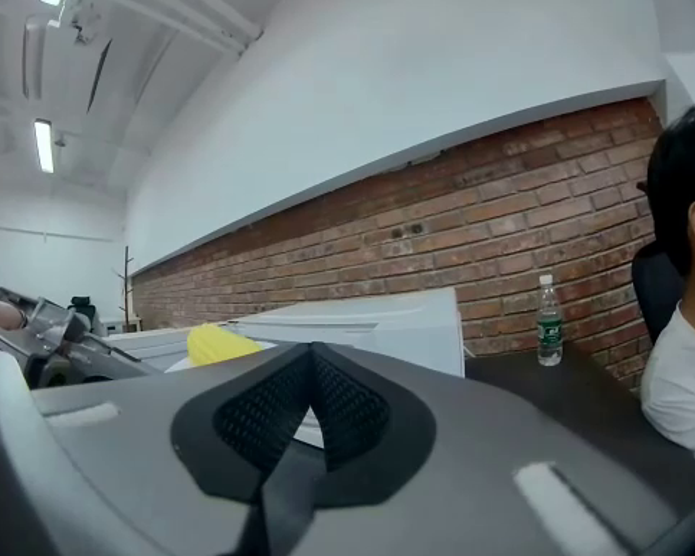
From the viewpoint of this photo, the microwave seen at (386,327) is 26 centimetres away.
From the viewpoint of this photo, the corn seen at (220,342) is 20 centimetres away.
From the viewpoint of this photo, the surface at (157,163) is 165 centimetres away.
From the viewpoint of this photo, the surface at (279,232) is 99 centimetres away.
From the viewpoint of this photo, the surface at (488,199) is 61 centimetres away.
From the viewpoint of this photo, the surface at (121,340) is 25 centimetres away.
